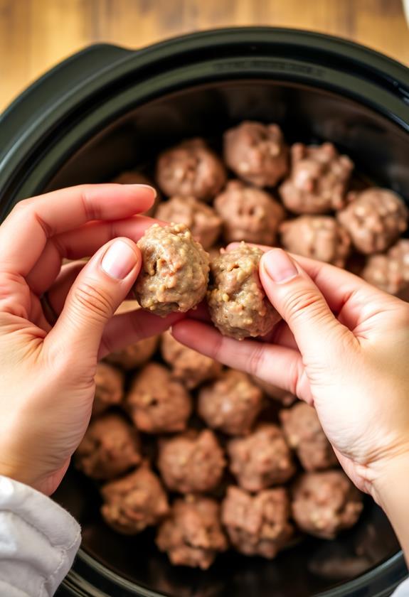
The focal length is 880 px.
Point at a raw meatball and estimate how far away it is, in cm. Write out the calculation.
Location: (240, 295)
Opposite edges: (231, 250), (247, 337)
Apparent size = sqrt((247 - 231)^2 + (337 - 250)^2) = 88 px
Actual size: about 4.0 cm
Depth = focal length * actual size / apparent size = 880 * 4.0 / 88 = 40.0 cm
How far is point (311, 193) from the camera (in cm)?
50.9
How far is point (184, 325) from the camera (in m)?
0.447
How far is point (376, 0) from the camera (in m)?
0.563
